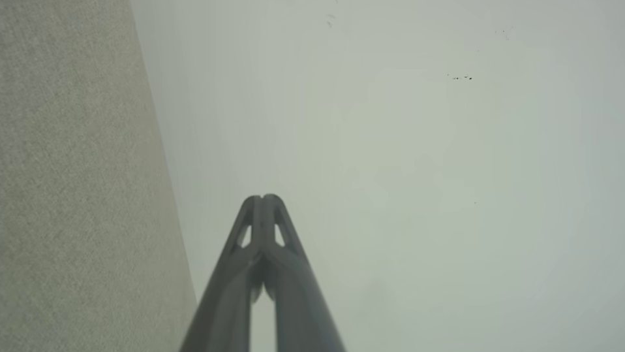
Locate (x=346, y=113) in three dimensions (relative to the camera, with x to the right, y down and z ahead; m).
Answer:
(0.064, -0.119, 0.626)

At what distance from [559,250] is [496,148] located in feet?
1.144

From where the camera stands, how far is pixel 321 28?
21.11 inches

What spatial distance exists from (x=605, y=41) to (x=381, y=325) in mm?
894

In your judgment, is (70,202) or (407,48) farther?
(407,48)

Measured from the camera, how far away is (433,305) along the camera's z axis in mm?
958

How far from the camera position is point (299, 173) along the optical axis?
693mm

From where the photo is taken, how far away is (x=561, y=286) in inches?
34.26

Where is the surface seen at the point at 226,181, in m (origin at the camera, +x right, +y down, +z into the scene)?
(-0.190, 0.011, 0.688)

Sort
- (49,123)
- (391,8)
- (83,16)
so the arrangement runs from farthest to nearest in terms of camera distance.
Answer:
(391,8), (83,16), (49,123)

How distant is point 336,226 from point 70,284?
0.642 m

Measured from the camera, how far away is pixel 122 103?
25.2cm

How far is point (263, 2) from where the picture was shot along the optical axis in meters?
0.507

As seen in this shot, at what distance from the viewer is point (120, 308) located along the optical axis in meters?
0.245

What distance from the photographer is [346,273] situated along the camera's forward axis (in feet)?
2.920

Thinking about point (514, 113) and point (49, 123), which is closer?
point (49, 123)

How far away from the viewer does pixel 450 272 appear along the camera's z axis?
2.960 feet

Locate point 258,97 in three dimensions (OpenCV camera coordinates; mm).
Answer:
(-102, -146, 591)

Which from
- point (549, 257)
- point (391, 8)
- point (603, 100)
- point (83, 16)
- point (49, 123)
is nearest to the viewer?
point (49, 123)

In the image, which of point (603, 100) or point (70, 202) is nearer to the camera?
point (70, 202)

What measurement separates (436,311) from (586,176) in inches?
20.12

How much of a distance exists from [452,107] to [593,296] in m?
0.684

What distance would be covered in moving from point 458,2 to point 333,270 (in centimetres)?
66.3
